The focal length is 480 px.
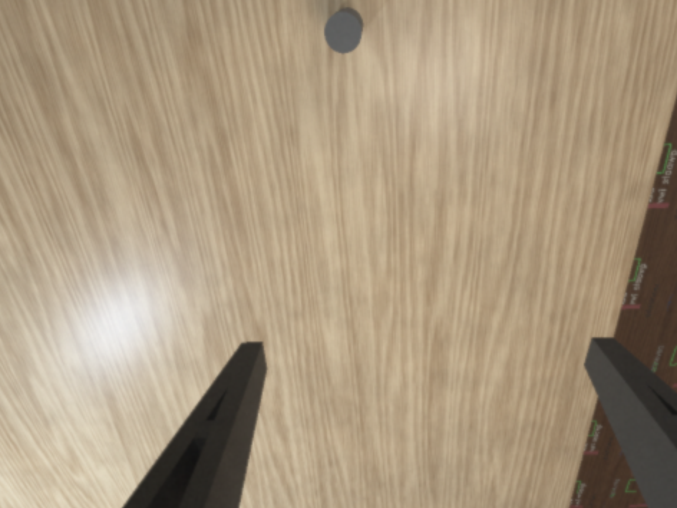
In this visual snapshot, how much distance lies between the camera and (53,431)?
0.605 meters

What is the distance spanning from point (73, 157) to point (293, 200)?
19.1 centimetres

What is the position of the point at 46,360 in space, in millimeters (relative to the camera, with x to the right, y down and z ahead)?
(-323, 118, 547)

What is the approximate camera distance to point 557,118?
38.3 centimetres

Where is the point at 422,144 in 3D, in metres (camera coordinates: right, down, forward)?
(0.071, -0.093, 0.401)

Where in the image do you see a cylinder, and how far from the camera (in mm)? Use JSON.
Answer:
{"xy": [343, 30], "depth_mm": 302}

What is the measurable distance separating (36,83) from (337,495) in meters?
0.574

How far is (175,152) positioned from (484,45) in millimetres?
267

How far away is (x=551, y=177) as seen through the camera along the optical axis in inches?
16.05

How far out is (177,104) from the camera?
39.9cm

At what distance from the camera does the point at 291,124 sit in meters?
0.400

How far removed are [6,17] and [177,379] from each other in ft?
1.215

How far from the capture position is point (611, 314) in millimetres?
474

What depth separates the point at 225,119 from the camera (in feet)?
1.320

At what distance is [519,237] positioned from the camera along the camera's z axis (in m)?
0.438
